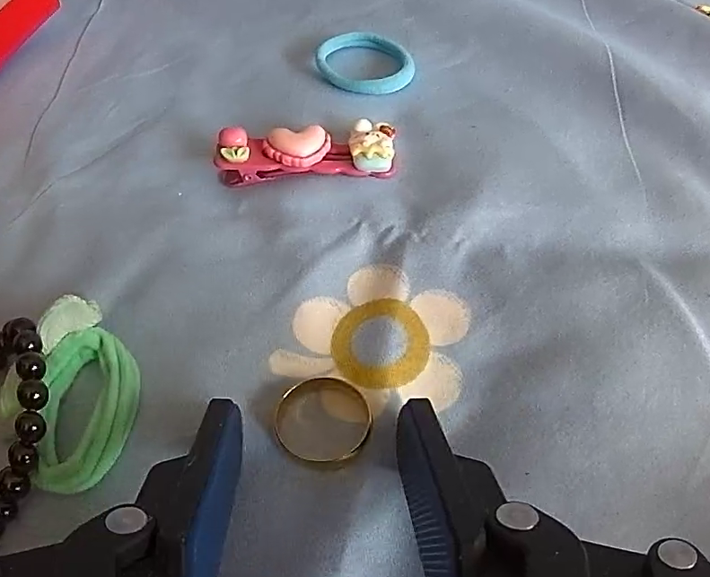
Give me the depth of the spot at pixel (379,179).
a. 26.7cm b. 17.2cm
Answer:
b
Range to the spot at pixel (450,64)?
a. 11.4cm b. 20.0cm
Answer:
b
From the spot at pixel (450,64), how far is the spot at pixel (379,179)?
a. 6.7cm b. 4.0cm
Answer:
a
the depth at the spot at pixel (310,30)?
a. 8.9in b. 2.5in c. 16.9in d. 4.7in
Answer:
a
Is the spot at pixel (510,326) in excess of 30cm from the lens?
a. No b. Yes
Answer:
a
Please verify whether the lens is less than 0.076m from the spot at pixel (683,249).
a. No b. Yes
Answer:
a
